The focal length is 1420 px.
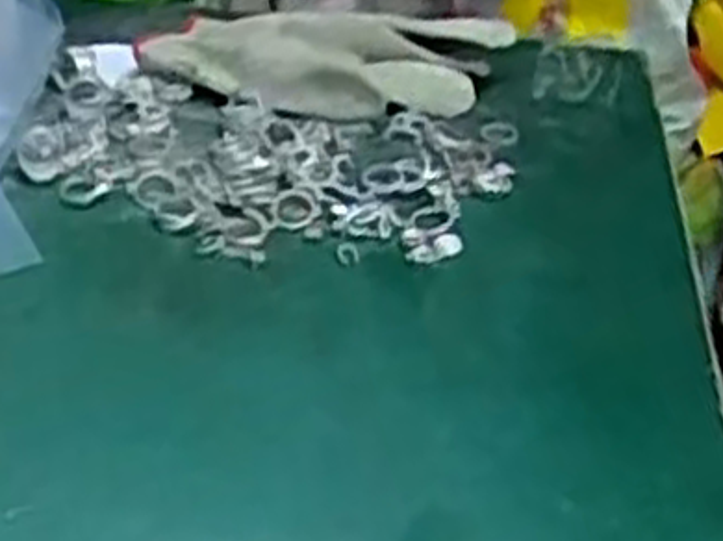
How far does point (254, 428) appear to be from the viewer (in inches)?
20.96

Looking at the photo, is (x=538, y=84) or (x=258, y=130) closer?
(x=258, y=130)

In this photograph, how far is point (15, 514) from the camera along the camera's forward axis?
1.588ft

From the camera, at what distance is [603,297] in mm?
634

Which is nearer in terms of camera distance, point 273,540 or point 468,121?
point 273,540

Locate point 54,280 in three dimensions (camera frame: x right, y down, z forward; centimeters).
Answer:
(-13.2, 0.4, 60.8)

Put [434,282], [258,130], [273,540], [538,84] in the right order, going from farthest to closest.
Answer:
[538,84] → [258,130] → [434,282] → [273,540]

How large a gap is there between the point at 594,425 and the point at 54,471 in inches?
8.09

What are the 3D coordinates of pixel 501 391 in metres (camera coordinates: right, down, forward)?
(0.055, 0.048, 0.571)

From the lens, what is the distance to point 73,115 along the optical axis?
73.3 cm

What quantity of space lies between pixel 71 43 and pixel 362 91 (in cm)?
16.8

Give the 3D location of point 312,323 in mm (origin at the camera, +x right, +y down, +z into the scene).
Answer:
(-21, 22, 596)

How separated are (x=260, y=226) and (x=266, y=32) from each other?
167 mm

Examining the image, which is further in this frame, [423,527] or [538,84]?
[538,84]

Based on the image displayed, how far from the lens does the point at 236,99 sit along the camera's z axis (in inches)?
29.38

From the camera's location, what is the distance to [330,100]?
0.75 metres

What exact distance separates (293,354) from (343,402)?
37 millimetres

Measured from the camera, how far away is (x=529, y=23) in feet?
5.40

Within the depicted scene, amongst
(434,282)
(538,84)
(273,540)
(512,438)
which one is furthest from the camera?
(538,84)

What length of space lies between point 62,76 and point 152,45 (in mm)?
62

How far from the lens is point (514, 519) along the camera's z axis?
0.51 m

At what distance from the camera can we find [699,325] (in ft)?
2.00

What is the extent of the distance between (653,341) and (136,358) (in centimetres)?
21.5
